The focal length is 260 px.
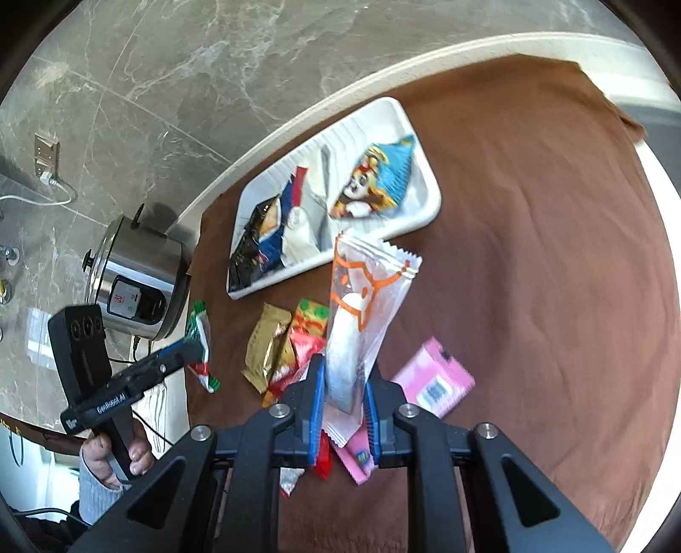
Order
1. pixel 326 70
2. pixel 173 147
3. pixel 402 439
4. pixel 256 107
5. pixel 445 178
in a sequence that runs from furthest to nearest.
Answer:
pixel 173 147, pixel 256 107, pixel 326 70, pixel 445 178, pixel 402 439

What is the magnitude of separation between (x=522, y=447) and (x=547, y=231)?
15.8 cm

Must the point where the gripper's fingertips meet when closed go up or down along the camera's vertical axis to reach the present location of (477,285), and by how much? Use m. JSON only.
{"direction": "up", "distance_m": 0.042}

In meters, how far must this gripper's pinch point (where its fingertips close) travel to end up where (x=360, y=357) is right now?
0.029

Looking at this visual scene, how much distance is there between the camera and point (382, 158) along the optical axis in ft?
0.711

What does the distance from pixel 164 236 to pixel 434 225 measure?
54.8 centimetres

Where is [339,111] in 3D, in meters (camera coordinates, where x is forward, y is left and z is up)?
(0.288, 0.002, 0.244)

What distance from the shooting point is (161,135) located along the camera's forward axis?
29.6 centimetres

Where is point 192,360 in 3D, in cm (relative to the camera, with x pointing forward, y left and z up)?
(19.0, 12.6, -5.7)

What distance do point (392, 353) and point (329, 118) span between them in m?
0.309

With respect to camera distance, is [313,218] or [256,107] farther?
[256,107]

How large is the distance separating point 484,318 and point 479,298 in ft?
0.050

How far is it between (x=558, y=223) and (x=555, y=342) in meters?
0.091

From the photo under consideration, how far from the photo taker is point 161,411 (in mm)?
429

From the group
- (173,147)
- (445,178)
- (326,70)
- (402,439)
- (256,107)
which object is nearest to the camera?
(402,439)

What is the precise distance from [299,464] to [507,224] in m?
0.207

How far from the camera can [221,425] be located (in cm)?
29.6

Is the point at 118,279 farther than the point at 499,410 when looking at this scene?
Yes

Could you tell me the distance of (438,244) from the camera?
20.3 cm

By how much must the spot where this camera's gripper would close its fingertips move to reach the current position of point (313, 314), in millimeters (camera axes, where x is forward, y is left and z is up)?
(120, 28, 15)

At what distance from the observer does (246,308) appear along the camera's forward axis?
1.069 ft

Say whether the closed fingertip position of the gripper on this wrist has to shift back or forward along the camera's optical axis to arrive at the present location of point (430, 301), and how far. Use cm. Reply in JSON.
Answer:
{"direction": "forward", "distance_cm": 6.5}

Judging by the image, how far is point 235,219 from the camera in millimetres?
393

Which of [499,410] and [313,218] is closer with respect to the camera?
[499,410]

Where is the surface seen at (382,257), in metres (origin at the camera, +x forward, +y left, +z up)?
(0.096, -0.015, 0.013)

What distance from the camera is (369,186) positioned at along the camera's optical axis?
20.5 cm

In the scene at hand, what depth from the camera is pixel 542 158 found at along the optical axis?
0.156 m
